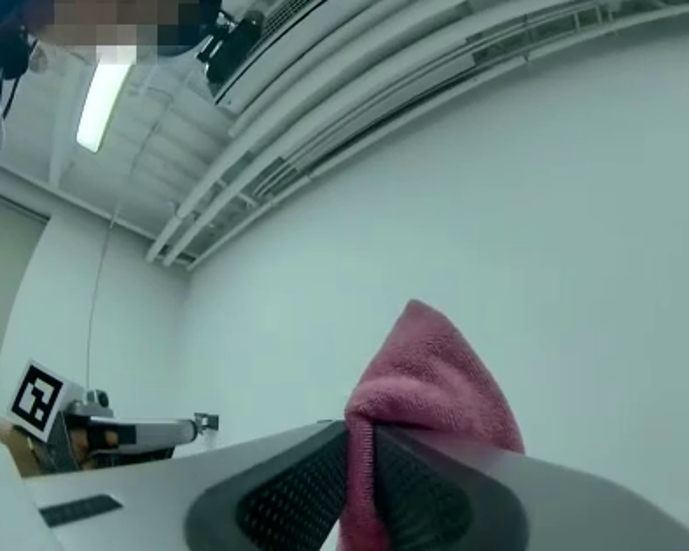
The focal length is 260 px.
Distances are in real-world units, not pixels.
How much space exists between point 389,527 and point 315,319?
1.129 meters

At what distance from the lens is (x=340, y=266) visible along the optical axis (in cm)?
121.8

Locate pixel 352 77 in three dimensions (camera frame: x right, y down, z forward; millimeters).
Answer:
(25, -987, 1175)

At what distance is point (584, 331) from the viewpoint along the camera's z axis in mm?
539

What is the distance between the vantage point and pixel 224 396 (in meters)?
1.468

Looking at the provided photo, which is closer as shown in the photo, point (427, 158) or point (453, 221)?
point (453, 221)

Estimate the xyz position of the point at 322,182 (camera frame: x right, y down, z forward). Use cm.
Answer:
(-13.7, -56.8, 159.6)

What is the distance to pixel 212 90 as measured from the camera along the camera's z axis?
1.243 metres

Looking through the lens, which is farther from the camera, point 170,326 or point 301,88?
point 170,326

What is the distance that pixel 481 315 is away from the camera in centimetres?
74.3

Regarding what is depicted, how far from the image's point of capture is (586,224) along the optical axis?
2.036 ft

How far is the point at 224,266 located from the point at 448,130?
184.8 centimetres

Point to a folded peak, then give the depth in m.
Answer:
(425, 366), 0.106 m

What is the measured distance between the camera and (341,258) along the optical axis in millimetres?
1230

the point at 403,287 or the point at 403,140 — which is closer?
the point at 403,287

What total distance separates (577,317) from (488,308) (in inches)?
10.23

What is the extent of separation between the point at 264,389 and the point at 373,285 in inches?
30.35

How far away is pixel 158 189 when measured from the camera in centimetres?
210.0
